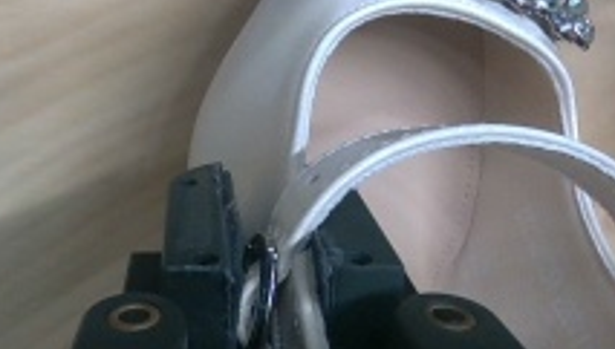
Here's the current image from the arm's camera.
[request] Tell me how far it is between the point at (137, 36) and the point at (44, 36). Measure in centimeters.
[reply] My estimate is 2.4 cm.
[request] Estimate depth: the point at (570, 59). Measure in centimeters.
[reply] Roughly 23.6 cm.
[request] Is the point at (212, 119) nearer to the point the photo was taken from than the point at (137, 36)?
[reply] yes
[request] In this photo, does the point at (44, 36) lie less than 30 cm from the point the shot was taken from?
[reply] yes
